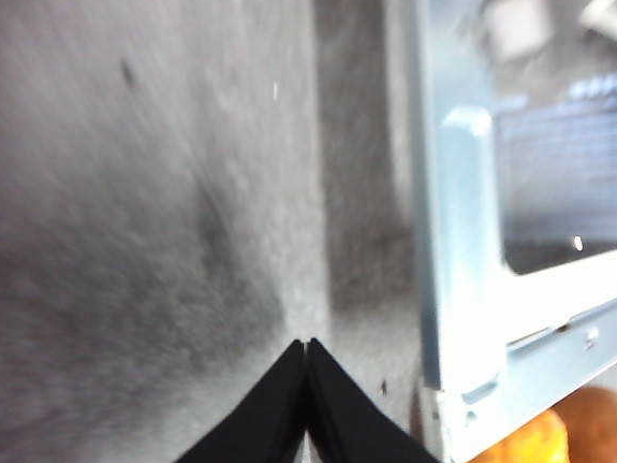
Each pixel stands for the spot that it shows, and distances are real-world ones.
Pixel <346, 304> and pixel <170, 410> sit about 6.2 centimeters from each other.
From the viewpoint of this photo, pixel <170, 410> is 11.8 centimeters away.
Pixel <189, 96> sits 12.3 centimeters from the camera.
